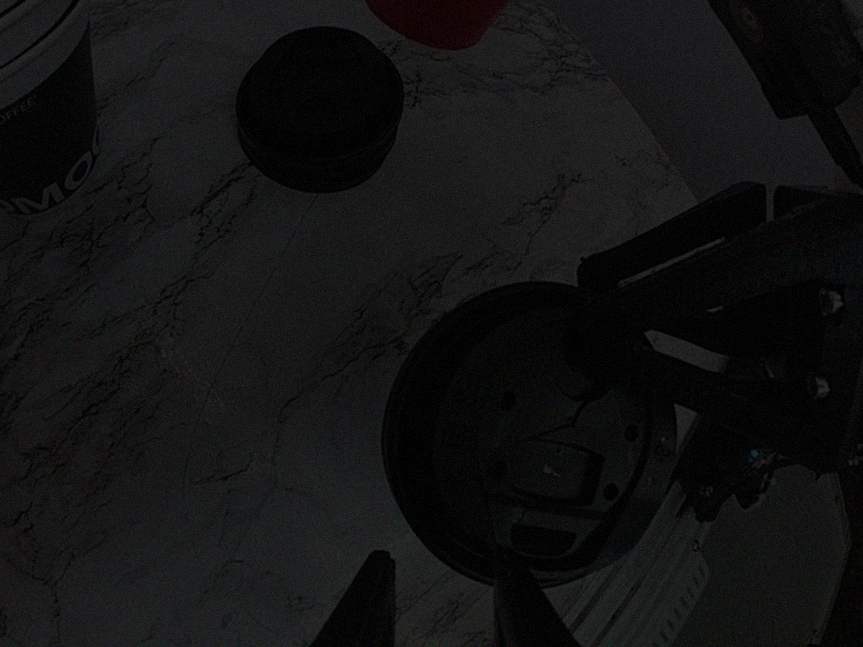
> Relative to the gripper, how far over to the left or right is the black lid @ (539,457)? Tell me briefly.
Maybe 2.4cm right.
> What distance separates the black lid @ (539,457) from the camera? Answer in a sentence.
The camera is 11.0cm from the black lid @ (539,457).
